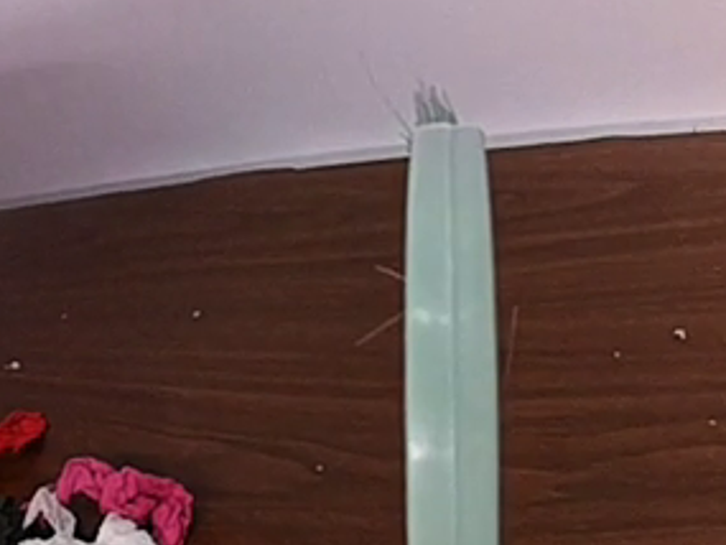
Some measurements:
Operator: Identify the one closer to the camera: the spot at pixel [327, 480] or the brush at [449, 459].
Robot: brush at [449, 459]
Operator: Depth estimate for the spot at pixel [441, 401], please. (Unit: centimetres) Digits only.
Robot: 8.9
Operator: In this image, which is closer: the spot at pixel [467, 383] or the spot at pixel [14, 446]?
Robot: spot at pixel [467, 383]
Operator: The spot at pixel [291, 495] closer than the spot at pixel [469, 416]? True or false?
Robot: False
Operator: From the camera's point of view, is the spot at pixel [57, 530] more than 72 centimeters away? True or false?
Robot: False
